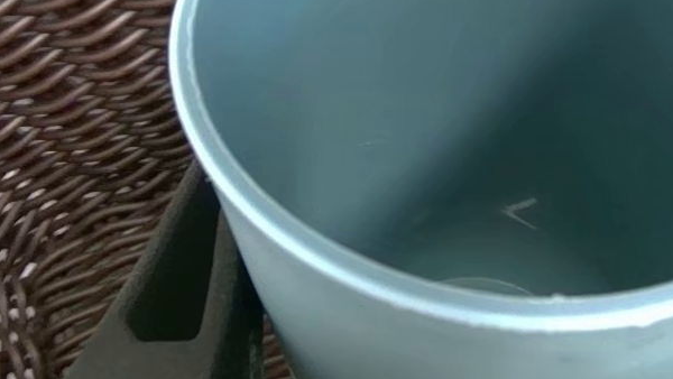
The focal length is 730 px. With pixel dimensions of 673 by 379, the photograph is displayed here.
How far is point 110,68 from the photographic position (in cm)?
18.7

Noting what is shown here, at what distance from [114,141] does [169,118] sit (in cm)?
1.6

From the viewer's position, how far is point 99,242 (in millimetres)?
222

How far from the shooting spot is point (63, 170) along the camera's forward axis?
0.21 m

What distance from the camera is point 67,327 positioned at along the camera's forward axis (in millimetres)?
212

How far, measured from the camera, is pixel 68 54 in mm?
180

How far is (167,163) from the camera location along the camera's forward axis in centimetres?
22.0

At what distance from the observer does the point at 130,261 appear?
0.22 m

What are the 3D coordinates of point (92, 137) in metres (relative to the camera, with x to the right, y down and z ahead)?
(-0.065, -0.015, 0.205)

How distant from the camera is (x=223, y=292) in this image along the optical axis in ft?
0.30

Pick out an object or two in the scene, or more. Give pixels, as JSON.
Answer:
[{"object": "blue-grey cup", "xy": [518, 73]}]

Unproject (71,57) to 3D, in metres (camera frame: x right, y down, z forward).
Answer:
(-0.063, -0.032, 0.181)
